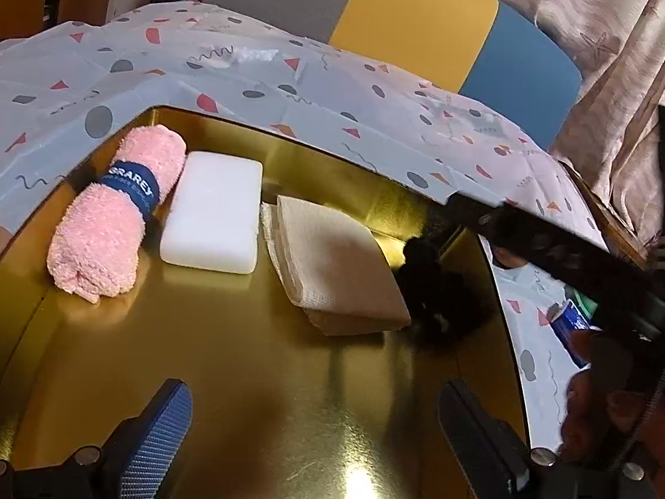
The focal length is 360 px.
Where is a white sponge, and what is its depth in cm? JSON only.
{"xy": [214, 212], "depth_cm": 21.1}
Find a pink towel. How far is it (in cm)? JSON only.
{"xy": [113, 215], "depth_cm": 16.5}
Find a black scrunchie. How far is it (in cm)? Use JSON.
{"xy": [430, 283], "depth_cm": 24.0}
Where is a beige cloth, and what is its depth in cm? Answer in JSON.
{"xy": [340, 265], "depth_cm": 21.9}
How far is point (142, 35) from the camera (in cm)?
38.1
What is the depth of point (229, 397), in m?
0.171
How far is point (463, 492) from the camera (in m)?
0.180
